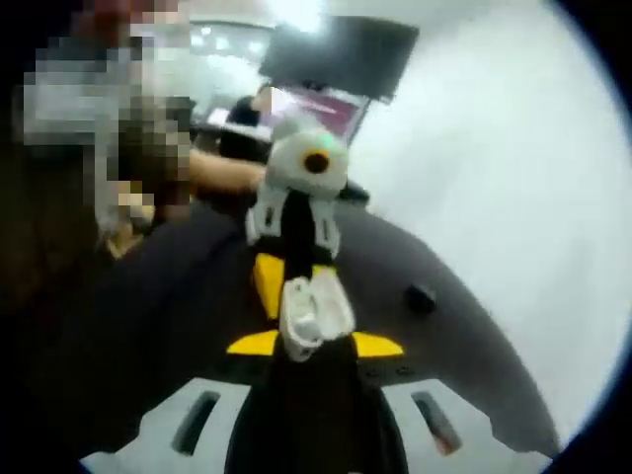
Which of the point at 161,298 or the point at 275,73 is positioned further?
the point at 275,73

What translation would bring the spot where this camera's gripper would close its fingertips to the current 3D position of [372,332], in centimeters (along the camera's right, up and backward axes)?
(4.4, -3.6, -5.7)

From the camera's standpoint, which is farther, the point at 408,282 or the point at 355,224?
the point at 355,224

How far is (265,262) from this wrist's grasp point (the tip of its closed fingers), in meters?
0.068

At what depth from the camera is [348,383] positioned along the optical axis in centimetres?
12.1

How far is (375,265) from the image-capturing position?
13.44 inches

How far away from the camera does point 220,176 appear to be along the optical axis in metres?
0.295

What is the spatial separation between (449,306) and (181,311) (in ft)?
1.334

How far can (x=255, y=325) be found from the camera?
14.0cm

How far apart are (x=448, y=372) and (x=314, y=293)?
18.3 centimetres

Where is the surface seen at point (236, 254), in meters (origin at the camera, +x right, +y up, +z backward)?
(-0.083, -0.016, -0.207)

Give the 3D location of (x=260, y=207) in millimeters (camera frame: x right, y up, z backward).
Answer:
(-51, 28, -184)

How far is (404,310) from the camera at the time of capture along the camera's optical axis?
0.246 meters

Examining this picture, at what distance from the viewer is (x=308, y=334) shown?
0.363 ft

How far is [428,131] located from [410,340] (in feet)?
3.637

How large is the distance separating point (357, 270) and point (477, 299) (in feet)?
1.473

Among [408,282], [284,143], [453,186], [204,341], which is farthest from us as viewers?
[453,186]

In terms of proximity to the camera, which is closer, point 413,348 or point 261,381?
point 261,381

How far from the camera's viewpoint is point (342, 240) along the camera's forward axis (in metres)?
0.378

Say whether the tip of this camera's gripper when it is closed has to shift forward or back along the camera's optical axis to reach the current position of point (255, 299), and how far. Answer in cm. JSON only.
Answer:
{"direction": "forward", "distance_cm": 3.6}

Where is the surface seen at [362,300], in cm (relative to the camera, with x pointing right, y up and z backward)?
(5.4, -7.1, -23.0)

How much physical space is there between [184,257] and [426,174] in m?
1.013

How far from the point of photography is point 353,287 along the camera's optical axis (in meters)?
0.246

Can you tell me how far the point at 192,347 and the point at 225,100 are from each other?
2.918 m

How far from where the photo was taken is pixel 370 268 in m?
0.322

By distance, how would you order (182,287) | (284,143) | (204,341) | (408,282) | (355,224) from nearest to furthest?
(204,341)
(182,287)
(284,143)
(408,282)
(355,224)

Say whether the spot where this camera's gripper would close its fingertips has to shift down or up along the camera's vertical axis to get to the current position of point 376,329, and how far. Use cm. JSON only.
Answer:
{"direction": "down", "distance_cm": 3.6}
